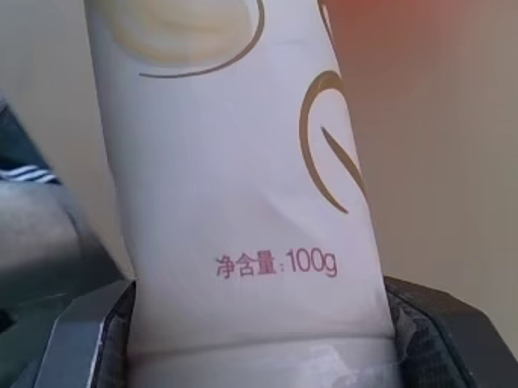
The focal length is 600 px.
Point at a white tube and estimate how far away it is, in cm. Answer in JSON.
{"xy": [263, 357], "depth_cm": 7.5}
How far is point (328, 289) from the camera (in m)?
0.079
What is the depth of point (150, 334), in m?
0.082
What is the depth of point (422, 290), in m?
0.089
